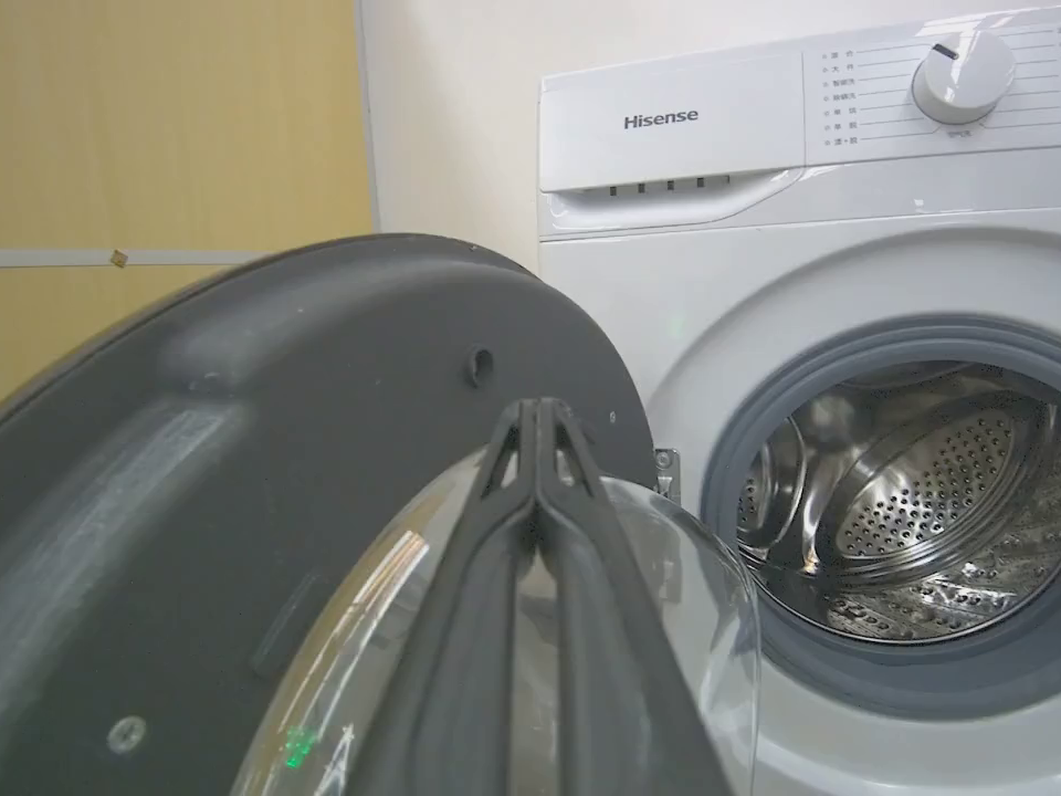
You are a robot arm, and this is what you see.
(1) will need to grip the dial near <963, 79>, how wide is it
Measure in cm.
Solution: Maybe 6.1 centimetres.
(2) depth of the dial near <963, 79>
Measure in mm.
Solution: Maybe 324 millimetres.
